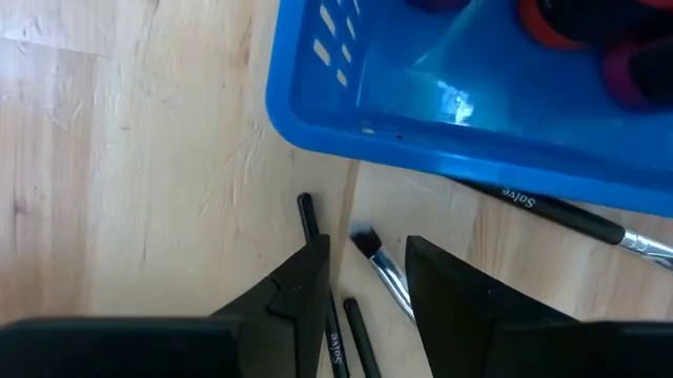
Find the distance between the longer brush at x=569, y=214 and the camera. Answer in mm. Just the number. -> 116
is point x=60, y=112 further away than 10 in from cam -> no
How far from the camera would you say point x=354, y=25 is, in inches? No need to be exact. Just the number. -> 4
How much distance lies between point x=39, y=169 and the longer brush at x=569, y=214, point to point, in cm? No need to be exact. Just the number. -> 19
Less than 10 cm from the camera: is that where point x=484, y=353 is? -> yes
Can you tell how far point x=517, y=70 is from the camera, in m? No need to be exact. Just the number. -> 0.11
